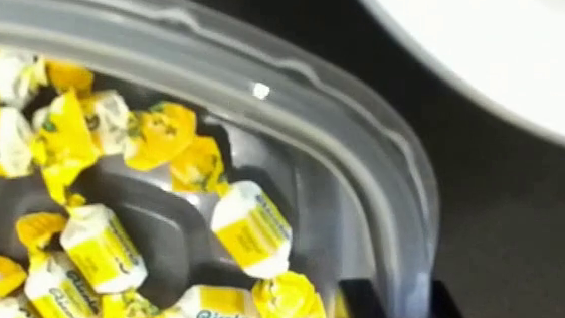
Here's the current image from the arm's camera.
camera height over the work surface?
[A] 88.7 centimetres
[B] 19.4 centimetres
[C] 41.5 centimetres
[B]
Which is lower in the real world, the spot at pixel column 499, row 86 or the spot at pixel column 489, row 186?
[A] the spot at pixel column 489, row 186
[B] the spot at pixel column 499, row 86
[A]
